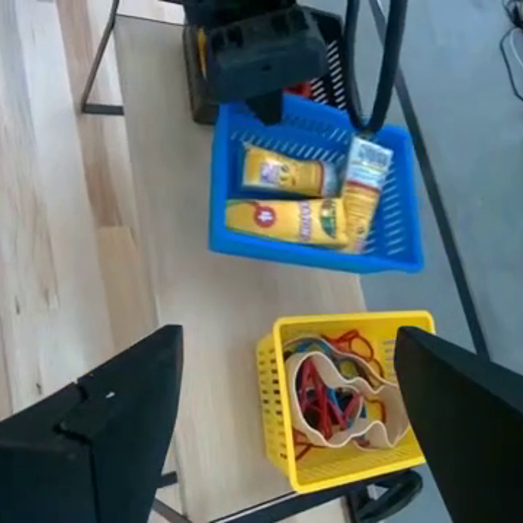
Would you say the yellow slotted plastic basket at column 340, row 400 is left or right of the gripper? Right
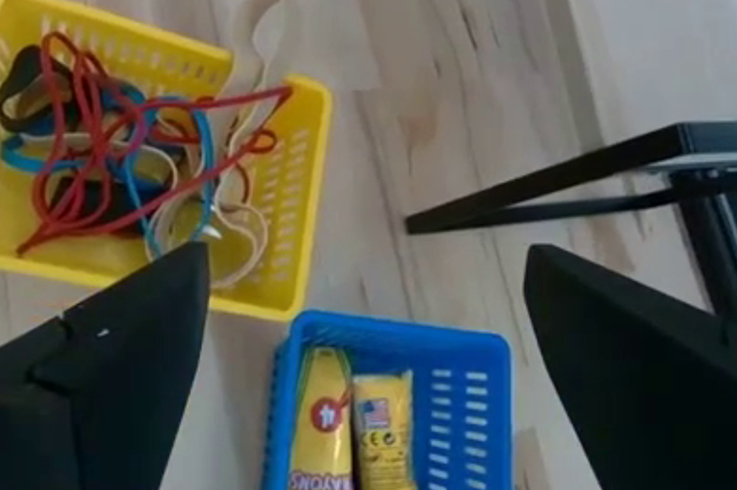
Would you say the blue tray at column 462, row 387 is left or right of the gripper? Right
